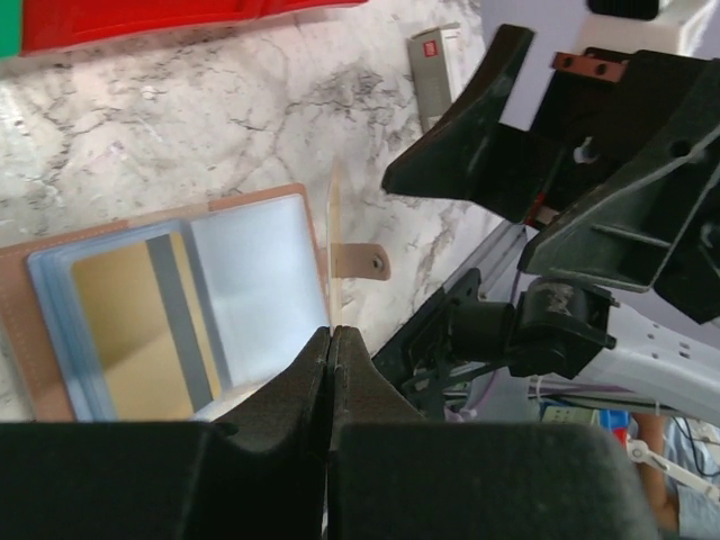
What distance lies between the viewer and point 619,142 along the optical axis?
23.4cm

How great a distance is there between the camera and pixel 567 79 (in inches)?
10.56

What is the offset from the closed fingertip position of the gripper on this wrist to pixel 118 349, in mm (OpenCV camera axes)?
(-91, 12, 49)

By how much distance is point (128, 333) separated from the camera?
0.663 feet

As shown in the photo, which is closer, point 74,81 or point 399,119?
point 74,81

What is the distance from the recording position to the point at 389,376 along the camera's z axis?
1.372 feet

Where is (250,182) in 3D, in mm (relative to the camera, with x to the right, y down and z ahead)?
(-63, -50, 281)

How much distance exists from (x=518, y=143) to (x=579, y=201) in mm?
92

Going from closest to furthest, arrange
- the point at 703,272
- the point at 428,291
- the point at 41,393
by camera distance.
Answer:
the point at 41,393, the point at 703,272, the point at 428,291

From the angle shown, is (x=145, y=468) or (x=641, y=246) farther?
(x=641, y=246)

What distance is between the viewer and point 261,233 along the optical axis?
0.824ft

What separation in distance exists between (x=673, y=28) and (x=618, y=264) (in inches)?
4.63

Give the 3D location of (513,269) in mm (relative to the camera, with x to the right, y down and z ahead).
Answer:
(222, -1, 708)

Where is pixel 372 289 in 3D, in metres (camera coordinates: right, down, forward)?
(0.010, 0.016, 0.394)

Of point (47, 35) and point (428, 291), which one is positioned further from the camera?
point (428, 291)

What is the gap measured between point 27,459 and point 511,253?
0.712 meters

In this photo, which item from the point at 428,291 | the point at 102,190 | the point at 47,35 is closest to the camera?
the point at 47,35

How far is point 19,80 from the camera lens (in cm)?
18.1

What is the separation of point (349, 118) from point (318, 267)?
14.8 cm

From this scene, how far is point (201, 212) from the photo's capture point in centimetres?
24.9

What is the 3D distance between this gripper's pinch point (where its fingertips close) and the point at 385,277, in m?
0.124

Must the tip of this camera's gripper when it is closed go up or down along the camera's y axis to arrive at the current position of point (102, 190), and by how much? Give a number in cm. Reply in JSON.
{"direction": "up", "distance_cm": 5.4}

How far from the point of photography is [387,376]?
41.3cm

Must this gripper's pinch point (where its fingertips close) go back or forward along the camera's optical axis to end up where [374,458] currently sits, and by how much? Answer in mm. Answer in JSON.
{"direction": "back", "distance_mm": 117}

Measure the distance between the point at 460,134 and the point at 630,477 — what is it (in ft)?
0.807

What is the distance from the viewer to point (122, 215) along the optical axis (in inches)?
8.46

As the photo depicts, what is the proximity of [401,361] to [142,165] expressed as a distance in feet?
0.915
